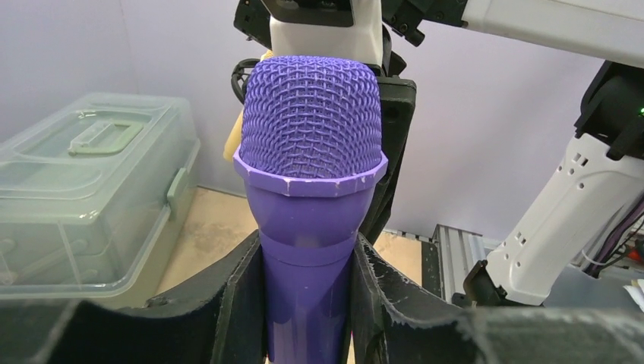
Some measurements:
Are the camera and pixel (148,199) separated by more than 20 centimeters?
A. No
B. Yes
B. Yes
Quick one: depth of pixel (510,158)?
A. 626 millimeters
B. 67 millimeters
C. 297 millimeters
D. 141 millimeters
A. 626 millimeters
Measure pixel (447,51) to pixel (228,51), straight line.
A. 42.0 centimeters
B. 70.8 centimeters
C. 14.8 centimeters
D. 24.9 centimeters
A. 42.0 centimeters
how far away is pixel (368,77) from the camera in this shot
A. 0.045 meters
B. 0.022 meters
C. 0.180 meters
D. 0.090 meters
D. 0.090 meters
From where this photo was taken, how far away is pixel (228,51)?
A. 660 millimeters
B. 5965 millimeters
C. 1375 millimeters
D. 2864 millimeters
A. 660 millimeters
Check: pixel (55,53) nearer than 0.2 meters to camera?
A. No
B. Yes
A. No
